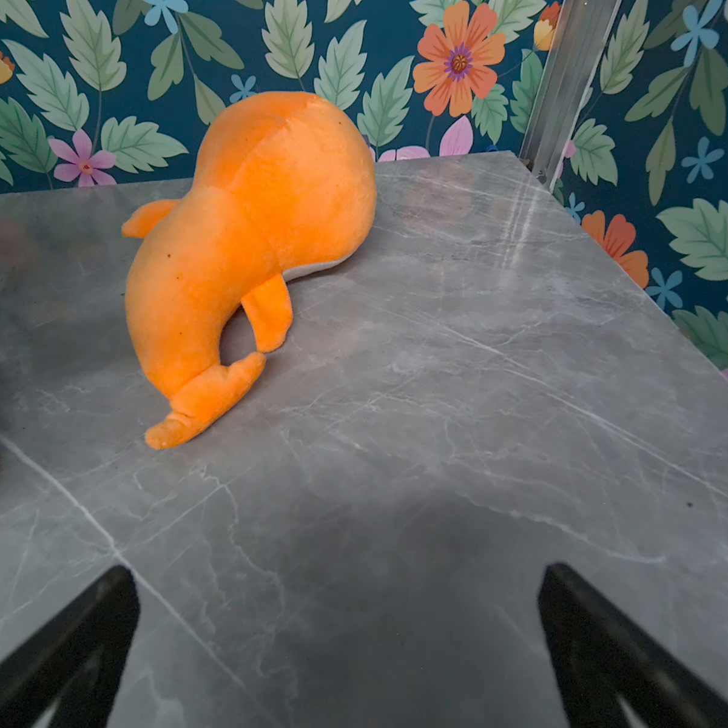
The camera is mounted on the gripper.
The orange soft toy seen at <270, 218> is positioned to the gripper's left.
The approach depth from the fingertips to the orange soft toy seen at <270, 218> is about 17.4 centimeters.
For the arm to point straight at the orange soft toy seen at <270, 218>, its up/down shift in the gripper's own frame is 5.0 centimeters up.
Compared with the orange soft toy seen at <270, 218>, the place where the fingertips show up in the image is lower.
